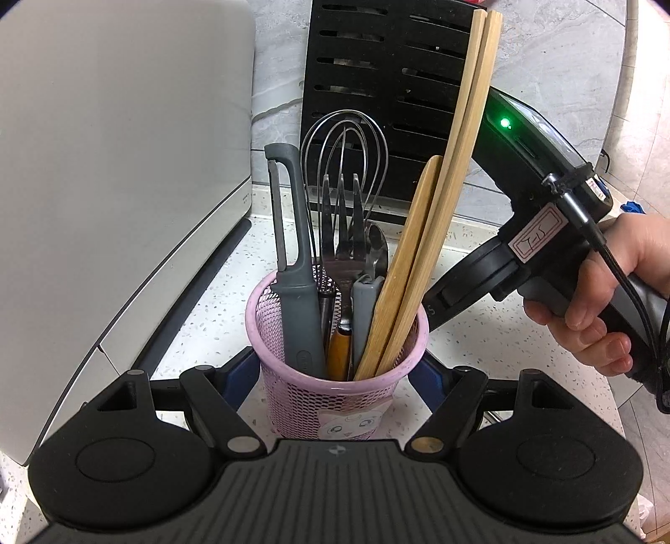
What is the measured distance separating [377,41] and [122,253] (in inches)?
10.78

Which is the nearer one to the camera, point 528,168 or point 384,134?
point 528,168

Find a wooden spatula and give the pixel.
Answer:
(401, 268)

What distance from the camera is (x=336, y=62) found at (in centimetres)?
24.4

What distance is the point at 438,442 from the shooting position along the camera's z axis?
6.2cm

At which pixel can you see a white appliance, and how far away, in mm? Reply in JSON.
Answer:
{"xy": [125, 167], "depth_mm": 146}

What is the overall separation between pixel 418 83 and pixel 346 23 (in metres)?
0.090

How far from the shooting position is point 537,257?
12.1 cm

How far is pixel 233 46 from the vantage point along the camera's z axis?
0.723 feet

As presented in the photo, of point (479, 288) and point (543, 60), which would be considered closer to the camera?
point (479, 288)

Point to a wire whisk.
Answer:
(344, 159)

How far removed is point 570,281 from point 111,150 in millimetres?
254

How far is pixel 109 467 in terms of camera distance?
43mm

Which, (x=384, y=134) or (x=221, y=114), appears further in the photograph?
(x=384, y=134)

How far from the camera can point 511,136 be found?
0.363 ft

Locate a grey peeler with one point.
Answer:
(292,260)

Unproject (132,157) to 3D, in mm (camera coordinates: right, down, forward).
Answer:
(-124, -74, 150)

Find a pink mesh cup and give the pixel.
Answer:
[335,397]

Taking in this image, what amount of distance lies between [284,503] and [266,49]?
1.267ft

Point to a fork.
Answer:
(341, 226)

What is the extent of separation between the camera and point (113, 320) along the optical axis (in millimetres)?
162

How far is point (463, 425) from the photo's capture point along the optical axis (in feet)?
0.220

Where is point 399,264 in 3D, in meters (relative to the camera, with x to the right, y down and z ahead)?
(0.022, -0.005, 0.109)
